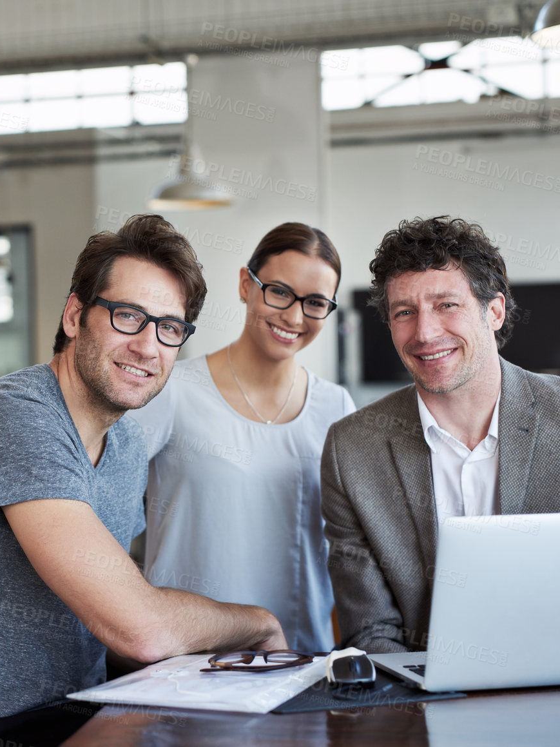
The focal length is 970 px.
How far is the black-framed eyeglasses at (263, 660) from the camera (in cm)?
169.5
